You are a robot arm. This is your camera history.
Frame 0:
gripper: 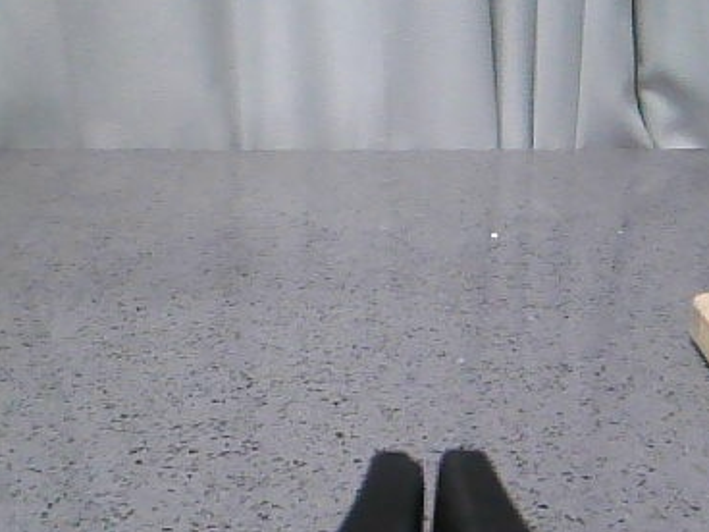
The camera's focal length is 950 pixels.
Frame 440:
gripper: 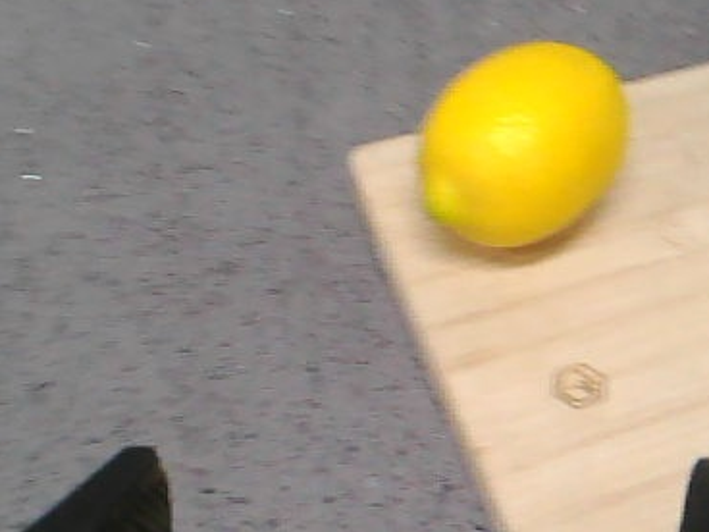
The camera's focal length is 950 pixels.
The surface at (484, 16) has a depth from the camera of 18.4 inches.
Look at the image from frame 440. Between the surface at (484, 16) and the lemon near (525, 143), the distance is 7.5 inches.
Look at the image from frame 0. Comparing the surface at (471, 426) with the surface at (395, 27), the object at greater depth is the surface at (395, 27).
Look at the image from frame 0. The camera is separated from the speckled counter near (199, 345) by 15.7 inches.
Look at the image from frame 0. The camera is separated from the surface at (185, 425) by 13.3 inches.
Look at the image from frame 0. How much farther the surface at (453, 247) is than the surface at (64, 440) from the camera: 6.8 inches.
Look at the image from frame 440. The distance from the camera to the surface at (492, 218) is 12.0 inches.
